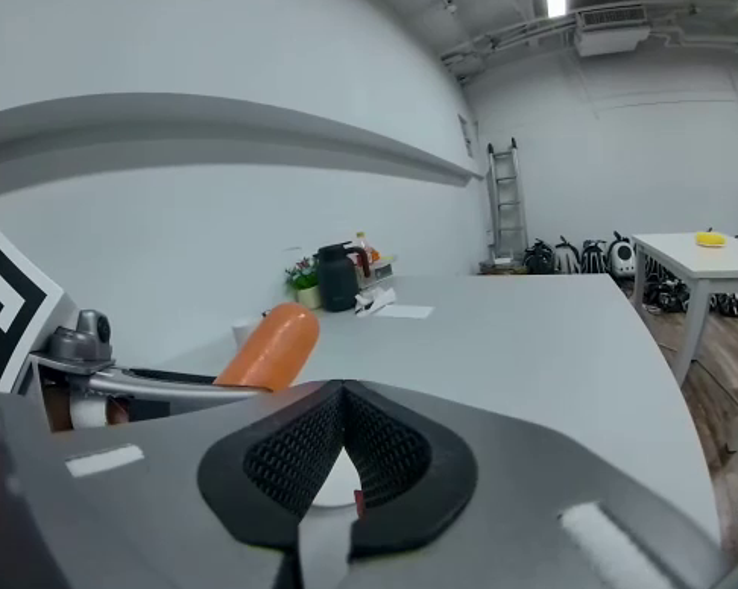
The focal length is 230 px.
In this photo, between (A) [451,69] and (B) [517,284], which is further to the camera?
(A) [451,69]

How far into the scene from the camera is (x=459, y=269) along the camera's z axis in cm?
219.3

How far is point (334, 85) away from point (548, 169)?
293.7 centimetres

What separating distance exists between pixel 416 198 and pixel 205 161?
1364 millimetres

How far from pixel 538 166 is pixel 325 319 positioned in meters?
3.292

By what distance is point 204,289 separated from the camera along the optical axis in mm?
607

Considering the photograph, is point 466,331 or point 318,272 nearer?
point 466,331

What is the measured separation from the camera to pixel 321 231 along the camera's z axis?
93.7 cm

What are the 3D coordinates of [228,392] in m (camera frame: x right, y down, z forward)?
(-0.080, 0.059, 0.117)

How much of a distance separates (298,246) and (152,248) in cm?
50.9

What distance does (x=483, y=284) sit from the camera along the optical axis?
2.425 feet

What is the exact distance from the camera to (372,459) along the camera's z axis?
0.091 metres

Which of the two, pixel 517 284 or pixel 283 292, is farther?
pixel 283 292

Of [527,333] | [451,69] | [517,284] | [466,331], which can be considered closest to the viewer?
[527,333]

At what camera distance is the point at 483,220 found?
2909 millimetres

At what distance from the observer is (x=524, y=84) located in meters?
2.007

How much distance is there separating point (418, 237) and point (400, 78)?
1157mm

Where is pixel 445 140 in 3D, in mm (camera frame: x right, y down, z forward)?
(710, -1332, 1719)

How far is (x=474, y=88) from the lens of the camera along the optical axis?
7.907 feet

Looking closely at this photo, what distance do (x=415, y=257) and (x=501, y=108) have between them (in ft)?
9.238

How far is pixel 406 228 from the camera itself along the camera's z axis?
1.447 meters

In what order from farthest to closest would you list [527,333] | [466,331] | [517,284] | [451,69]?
[451,69] > [517,284] > [466,331] > [527,333]

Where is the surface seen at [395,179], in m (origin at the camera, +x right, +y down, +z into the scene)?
(0.181, -0.724, 1.348)
